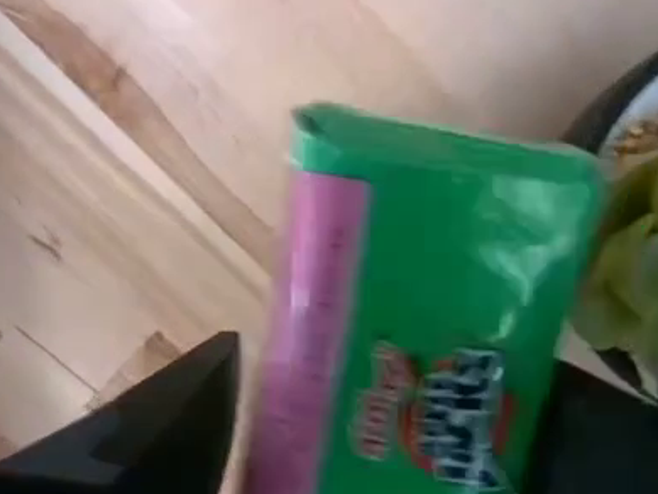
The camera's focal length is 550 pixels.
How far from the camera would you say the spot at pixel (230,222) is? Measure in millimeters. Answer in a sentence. From the lens, the spot at pixel (230,222) is about 199 millimeters away.
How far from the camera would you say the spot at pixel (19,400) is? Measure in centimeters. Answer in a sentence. The estimated depth of the spot at pixel (19,400) from the camera is 20.8 centimeters.
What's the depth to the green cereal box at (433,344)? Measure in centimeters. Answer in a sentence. From where the picture was taken, the green cereal box at (433,344) is about 7.7 centimeters away.
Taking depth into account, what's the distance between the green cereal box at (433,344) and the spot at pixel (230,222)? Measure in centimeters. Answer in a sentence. Measured in 3D, the distance from the green cereal box at (433,344) to the spot at pixel (230,222) is 13.3 centimeters.
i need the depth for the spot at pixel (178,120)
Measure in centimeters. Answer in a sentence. The z-distance from the camera to the spot at pixel (178,120) is 19.4 centimeters.
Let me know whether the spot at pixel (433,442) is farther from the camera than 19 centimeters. No.
